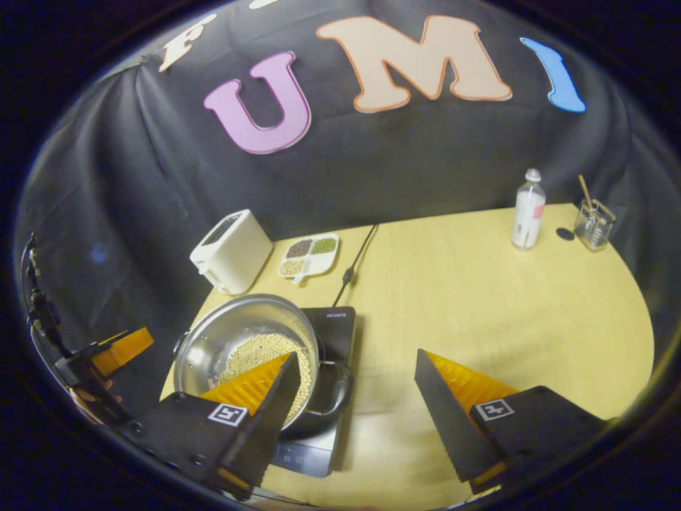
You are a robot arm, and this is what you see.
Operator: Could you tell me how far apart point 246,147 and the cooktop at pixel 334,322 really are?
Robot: 52.0 cm
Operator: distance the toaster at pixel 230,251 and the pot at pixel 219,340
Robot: 27.8 cm
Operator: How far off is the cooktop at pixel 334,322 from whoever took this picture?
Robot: 36.6 cm
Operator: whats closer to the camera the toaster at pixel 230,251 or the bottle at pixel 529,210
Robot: the bottle
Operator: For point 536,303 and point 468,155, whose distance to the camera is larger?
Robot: point 468,155
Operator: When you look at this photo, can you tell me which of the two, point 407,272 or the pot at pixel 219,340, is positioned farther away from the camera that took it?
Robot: point 407,272
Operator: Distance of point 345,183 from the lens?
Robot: 55.9 cm
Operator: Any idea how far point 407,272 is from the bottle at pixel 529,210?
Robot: 30.5 cm
